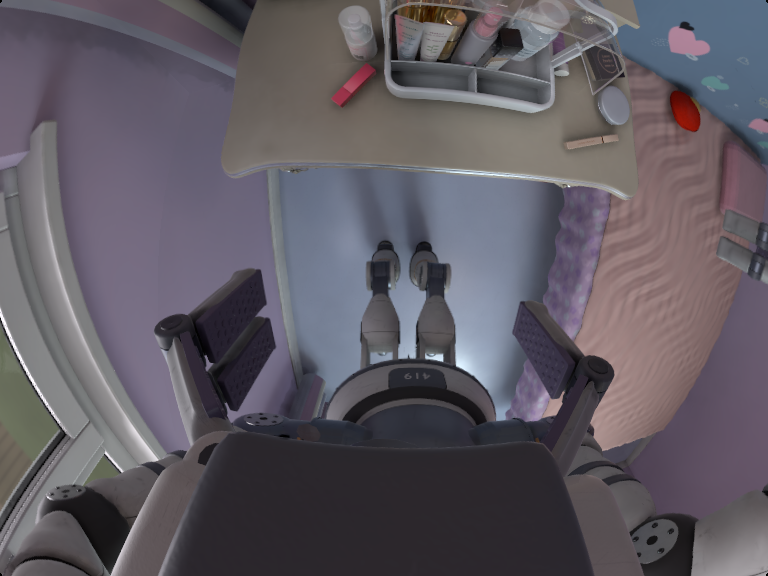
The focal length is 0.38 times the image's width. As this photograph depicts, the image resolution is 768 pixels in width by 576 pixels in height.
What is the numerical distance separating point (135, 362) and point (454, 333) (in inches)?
30.81

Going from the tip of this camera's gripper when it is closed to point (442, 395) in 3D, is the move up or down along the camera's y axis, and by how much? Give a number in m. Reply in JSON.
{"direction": "down", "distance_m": 0.150}

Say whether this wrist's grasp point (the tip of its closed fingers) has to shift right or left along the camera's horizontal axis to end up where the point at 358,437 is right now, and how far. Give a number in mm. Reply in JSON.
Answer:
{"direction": "left", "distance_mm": 36}

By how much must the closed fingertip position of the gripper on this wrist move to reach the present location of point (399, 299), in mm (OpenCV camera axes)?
(70, 42, 1228)

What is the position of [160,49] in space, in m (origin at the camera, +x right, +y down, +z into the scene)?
(-0.502, -0.536, 0.343)

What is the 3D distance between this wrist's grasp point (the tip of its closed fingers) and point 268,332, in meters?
0.06

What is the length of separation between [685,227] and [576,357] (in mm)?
1357

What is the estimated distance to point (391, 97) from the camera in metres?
0.38

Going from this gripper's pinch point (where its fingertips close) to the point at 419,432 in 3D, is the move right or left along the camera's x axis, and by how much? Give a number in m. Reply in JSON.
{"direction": "right", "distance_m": 0.040}

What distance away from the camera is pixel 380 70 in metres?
0.36

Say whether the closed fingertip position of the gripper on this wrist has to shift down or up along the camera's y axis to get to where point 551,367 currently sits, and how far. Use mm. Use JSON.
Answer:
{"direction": "down", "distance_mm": 18}

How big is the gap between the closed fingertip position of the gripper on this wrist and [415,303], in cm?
124.3

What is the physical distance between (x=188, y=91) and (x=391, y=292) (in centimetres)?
113.4

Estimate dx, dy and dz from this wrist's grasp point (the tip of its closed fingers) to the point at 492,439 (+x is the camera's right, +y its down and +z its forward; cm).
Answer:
(13.5, 18.1, 18.2)

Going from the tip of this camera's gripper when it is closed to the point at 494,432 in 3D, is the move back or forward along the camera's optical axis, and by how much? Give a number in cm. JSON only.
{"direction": "forward", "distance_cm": 19.2}

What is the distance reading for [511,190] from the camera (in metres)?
1.12

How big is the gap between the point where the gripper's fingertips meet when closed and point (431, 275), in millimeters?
728

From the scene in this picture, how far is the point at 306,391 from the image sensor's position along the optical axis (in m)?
1.37

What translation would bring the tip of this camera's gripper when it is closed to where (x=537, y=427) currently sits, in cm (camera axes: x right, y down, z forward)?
(20.9, 18.0, 19.5)

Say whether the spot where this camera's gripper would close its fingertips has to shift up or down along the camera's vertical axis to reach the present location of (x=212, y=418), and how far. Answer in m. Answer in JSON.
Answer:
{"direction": "down", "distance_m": 0.017}
